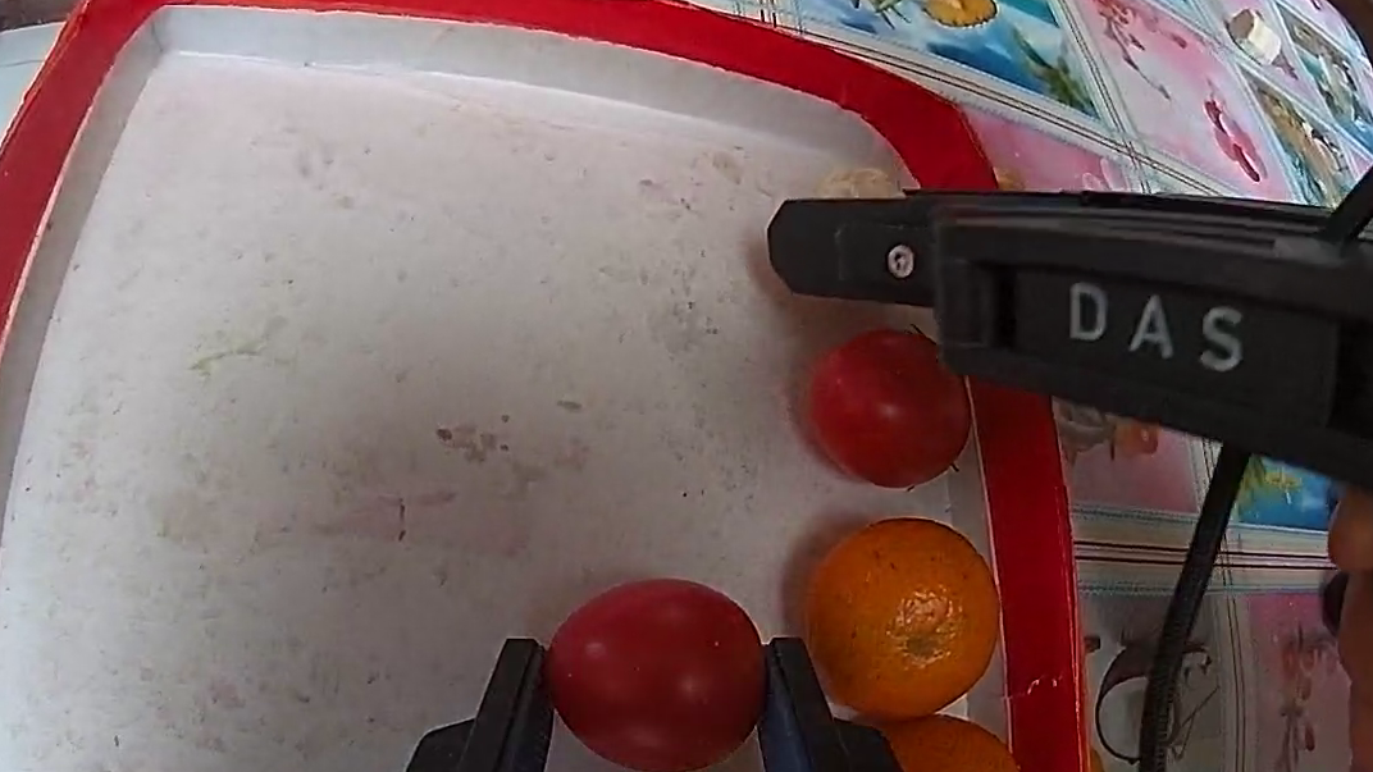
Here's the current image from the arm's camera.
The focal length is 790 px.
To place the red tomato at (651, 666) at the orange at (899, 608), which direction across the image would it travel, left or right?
Right.
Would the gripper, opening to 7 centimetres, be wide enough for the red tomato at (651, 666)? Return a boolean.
True
